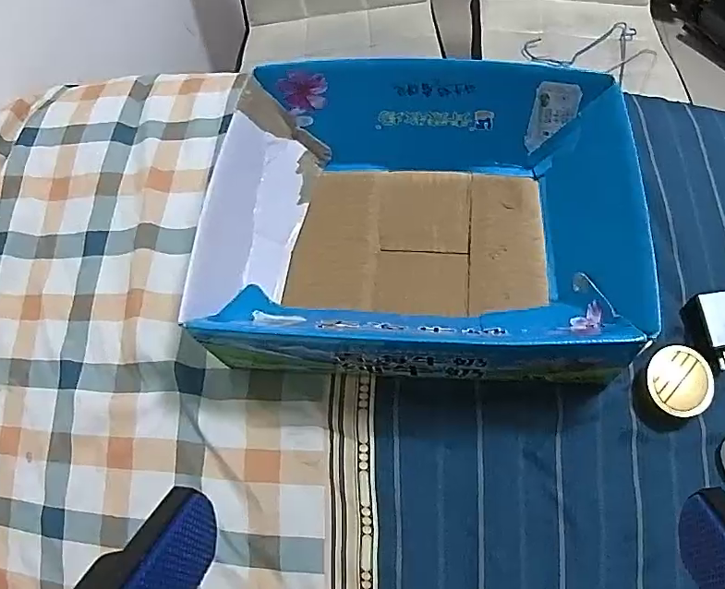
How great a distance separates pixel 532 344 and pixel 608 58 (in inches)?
33.26

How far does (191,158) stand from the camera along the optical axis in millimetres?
574

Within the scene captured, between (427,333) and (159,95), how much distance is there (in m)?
0.462

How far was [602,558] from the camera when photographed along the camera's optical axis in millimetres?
393

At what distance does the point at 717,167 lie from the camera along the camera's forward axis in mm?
538

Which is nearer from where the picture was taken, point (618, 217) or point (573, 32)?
point (618, 217)

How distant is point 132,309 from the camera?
507 millimetres

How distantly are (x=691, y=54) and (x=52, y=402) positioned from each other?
1.999 meters

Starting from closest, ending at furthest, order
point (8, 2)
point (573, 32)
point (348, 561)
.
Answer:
point (348, 561)
point (8, 2)
point (573, 32)

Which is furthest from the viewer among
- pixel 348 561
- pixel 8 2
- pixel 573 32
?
pixel 573 32

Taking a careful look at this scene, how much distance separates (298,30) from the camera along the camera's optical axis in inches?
42.89

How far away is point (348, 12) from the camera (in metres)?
1.106

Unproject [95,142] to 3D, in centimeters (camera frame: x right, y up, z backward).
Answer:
(-31.5, 17.6, -59.7)

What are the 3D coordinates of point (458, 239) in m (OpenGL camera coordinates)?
(0.088, 0.051, -0.518)

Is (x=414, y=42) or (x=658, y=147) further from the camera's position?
(x=414, y=42)

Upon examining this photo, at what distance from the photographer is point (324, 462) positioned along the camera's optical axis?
0.445 metres

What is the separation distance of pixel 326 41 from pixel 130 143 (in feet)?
2.005

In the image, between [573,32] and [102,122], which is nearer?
[102,122]

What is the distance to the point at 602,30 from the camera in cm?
98.9

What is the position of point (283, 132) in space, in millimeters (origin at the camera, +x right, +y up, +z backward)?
(-77, 153, -522)

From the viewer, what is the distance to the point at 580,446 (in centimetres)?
43.1

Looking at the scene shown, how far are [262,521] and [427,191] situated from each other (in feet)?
1.100

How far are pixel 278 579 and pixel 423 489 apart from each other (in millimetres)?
139
